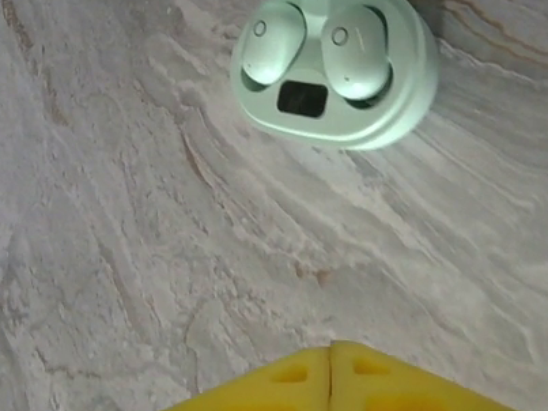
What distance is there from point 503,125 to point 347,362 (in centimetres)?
6.8

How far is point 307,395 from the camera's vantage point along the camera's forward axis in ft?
0.243

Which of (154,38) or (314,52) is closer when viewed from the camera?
(314,52)

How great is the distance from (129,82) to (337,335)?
12.8 cm

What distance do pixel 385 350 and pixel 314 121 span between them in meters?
0.060

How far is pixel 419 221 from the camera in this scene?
12.9cm

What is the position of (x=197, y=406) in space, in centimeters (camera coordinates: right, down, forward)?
(-1.0, 2.6, 7.3)

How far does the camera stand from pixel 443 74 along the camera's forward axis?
0.126 metres

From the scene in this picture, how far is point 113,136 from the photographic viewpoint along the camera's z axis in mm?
213

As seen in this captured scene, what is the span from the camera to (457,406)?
0.068 meters

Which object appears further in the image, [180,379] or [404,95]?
[180,379]

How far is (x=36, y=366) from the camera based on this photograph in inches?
9.34

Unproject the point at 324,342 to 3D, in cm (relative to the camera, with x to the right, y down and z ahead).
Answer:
(1.4, 3.7, 14.5)

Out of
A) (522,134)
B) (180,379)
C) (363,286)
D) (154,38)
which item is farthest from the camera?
(154,38)

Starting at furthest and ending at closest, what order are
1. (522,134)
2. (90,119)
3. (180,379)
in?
(90,119) → (180,379) → (522,134)

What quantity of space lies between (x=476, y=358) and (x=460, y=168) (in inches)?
1.72

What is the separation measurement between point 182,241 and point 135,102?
0.060m

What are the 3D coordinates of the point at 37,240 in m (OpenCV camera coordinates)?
(-0.103, 0.015, 0.244)

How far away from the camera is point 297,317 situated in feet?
0.497

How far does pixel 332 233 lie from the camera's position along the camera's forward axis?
14.5cm

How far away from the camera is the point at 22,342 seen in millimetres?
246

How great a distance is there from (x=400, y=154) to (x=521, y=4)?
4.5 cm

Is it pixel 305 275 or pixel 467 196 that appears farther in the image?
pixel 305 275
